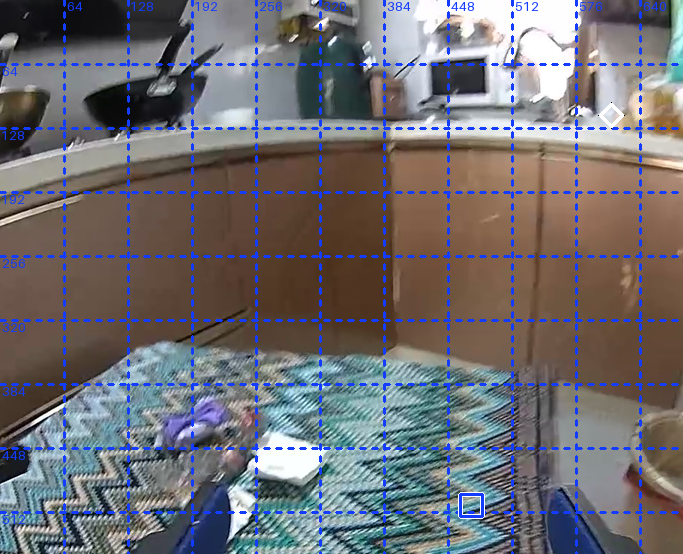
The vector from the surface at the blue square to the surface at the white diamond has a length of 1.5 m.
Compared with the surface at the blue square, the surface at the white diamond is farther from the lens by 1.0 m.
